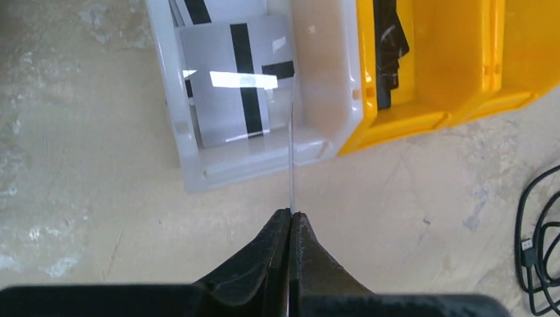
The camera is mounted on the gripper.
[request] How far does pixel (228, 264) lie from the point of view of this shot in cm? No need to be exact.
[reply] 9 cm
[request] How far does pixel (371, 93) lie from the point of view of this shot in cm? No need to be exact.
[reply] 23 cm
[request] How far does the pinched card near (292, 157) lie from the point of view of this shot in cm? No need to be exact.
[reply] 26 cm
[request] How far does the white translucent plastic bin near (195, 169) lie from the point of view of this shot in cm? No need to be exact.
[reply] 23 cm
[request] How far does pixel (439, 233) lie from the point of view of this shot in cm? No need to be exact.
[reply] 40 cm
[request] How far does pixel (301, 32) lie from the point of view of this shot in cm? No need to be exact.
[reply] 27 cm
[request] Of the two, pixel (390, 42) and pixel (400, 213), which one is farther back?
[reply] pixel (400, 213)
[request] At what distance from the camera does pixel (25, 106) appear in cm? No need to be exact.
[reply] 24 cm
